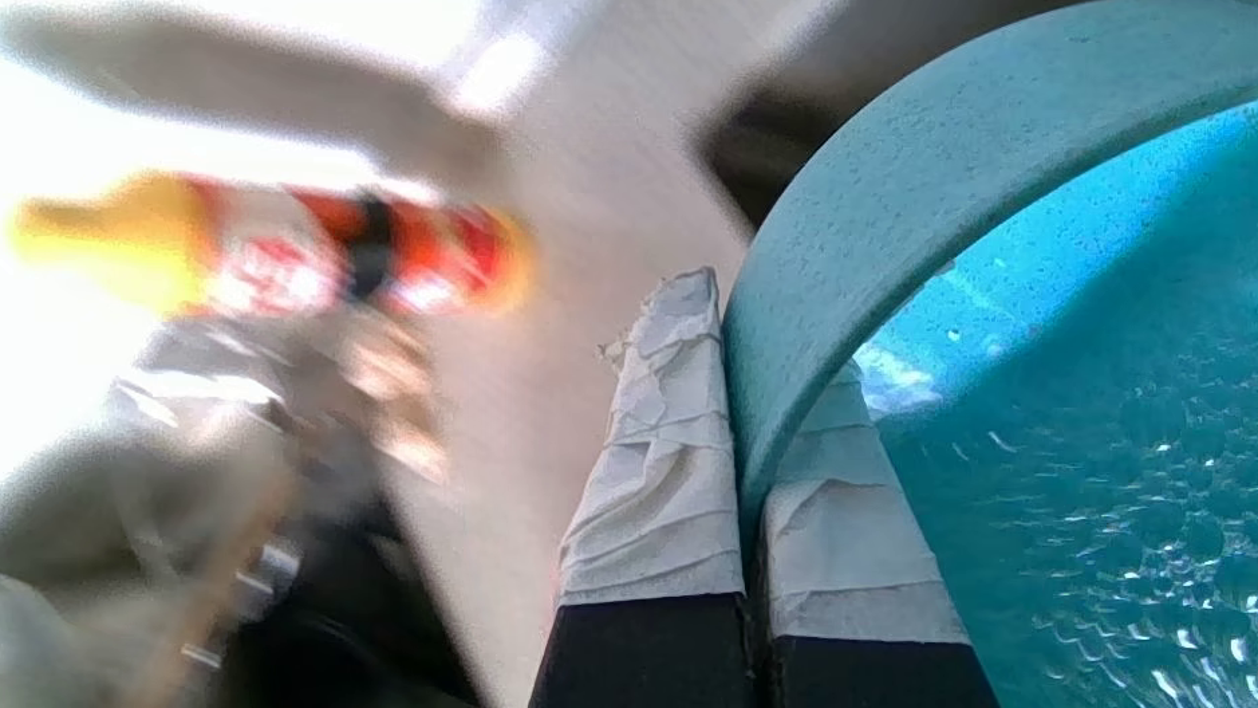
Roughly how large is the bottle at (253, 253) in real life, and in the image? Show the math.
Actual size ≈ 23.0 cm
Edges: (12, 227), (526, 283)
Size in the image = sqrt((526 - 12)^2 + (283 - 227)^2) = 517 px
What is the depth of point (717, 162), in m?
0.421
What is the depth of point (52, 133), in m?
0.358
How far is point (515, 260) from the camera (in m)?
0.460
